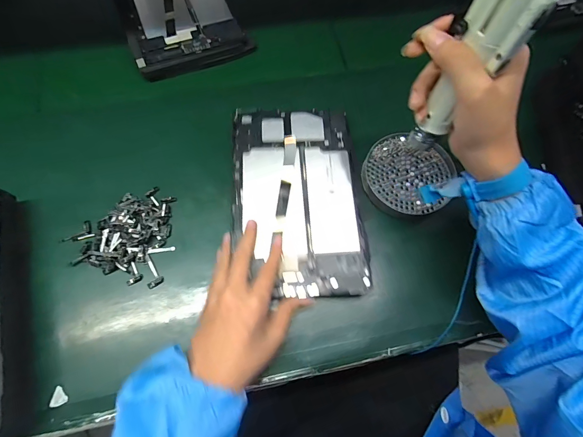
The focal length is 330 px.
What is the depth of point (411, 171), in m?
0.42
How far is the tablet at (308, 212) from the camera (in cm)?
39.1
